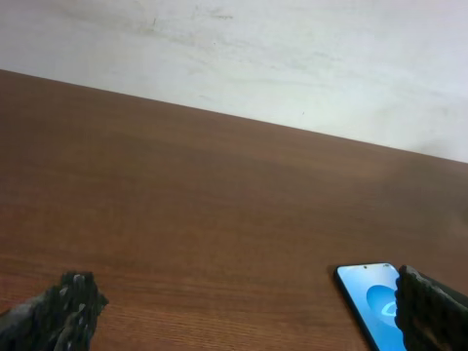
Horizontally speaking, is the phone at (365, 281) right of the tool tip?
Yep
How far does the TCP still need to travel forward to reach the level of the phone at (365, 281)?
17.2 cm
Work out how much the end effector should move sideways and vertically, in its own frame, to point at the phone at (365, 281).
11.8 cm to the right and 16.6 cm down
